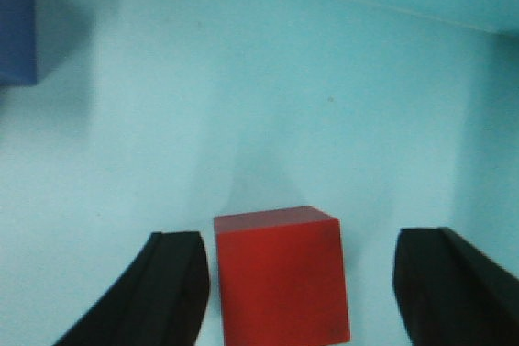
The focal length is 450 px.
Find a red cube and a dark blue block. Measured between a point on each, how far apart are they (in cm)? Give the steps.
Red cube: at (281, 287), depth ≈ 12.8 cm
Dark blue block: at (16, 20), depth ≈ 13.2 cm
Gap across the image ≈ 10.9 cm
Depth gap = 13.2 − 12.8 = 0.4 cm
Total distance = √(gap across the image² + depth gap²) = √(10.9² + 0.4²) = 10.9 cm
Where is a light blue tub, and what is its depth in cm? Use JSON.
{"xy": [367, 71], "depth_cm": 17.5}
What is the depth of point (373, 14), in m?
0.175
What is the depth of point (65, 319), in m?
0.153
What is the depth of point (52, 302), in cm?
15.2
